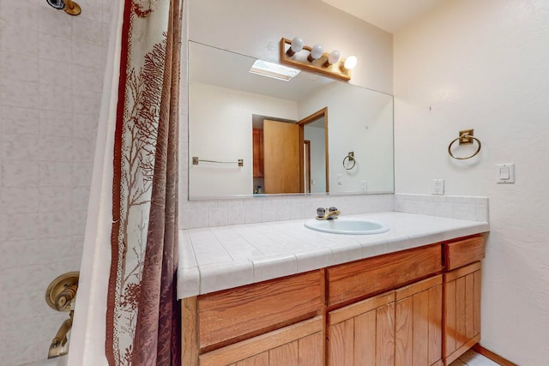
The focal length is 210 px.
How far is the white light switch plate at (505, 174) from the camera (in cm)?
119.5
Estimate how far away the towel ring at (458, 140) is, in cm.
136.2
